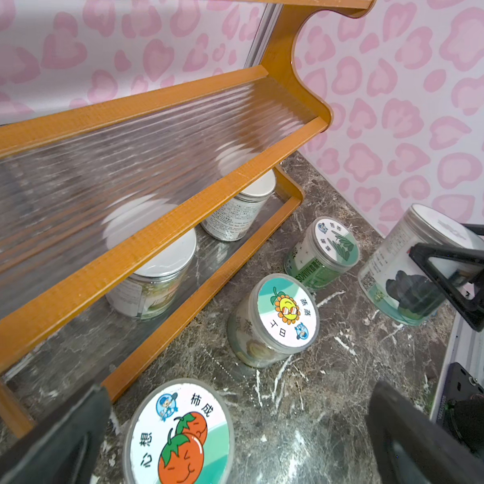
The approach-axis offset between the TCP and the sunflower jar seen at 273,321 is one hundred fifty-eight millimetres.
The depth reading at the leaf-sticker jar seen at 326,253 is three hundred seventy-six millimetres.
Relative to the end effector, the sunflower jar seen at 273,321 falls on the right.
